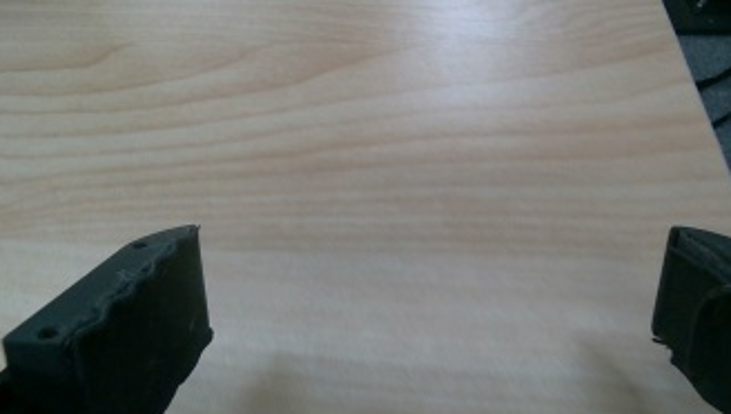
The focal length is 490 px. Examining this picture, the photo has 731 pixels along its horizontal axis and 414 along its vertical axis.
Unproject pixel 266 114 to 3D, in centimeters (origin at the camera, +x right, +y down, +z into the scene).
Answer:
(-3.2, -3.0, 15.9)

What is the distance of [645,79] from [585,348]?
0.095 meters

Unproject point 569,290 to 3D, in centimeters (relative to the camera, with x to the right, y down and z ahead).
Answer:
(4.9, 2.0, 11.5)

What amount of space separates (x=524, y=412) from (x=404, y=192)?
0.209ft

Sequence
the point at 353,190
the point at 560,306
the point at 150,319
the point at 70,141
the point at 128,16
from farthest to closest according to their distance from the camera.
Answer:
the point at 128,16 → the point at 70,141 → the point at 353,190 → the point at 560,306 → the point at 150,319

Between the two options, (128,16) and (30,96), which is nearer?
(30,96)

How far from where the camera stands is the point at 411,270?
12.2cm

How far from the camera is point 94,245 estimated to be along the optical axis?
0.136m

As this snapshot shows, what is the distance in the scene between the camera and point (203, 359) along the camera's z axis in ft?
0.373

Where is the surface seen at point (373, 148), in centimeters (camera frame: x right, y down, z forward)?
(0.3, -1.8, 14.6)

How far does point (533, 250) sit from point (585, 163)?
0.110 feet

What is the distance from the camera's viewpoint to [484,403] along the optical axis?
102mm

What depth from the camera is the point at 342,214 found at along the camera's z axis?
0.438 feet

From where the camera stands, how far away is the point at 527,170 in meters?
0.136

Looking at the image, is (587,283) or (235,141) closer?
(587,283)

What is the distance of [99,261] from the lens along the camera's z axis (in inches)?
5.13

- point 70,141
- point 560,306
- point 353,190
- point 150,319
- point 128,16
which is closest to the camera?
point 150,319

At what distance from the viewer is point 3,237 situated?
14.0 centimetres

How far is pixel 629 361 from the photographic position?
104 mm

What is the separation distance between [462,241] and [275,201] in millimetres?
53

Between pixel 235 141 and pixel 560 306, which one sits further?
pixel 235 141
